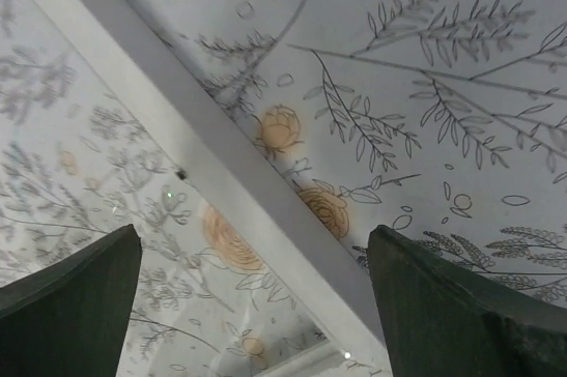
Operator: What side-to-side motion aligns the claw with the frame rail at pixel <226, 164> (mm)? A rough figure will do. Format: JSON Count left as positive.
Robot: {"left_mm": 10}
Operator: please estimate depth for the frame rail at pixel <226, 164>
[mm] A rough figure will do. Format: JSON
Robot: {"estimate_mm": 170}
